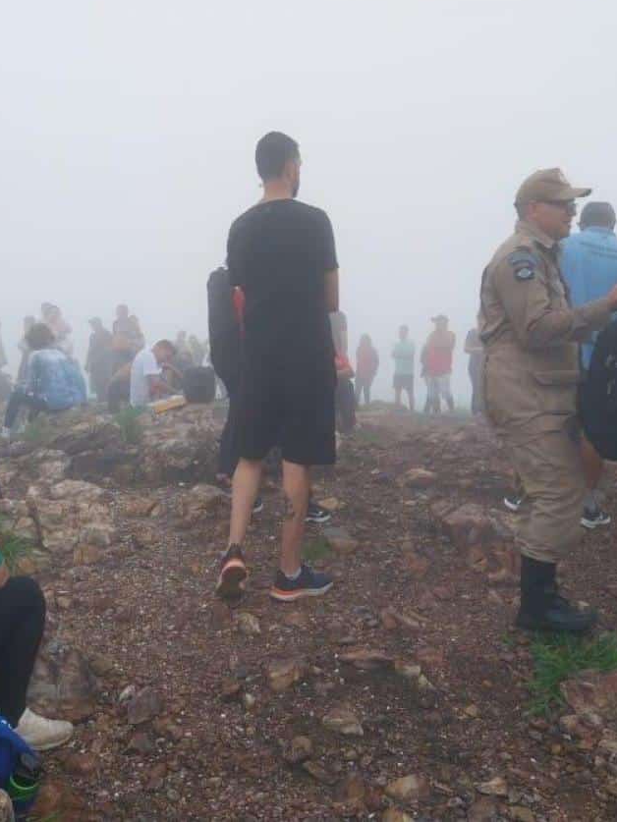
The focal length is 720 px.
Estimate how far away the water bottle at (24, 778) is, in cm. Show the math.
Edge pixels: (36, 754), (15, 812)
True size ≈ 21.7 cm
Size in pixels = sqrt((36 - 15)^2 + (812 - 754)^2) = 62 px
Distance = focal length * true size / size in pixels = 720 * 21.7 / 62 = 252.0 cm
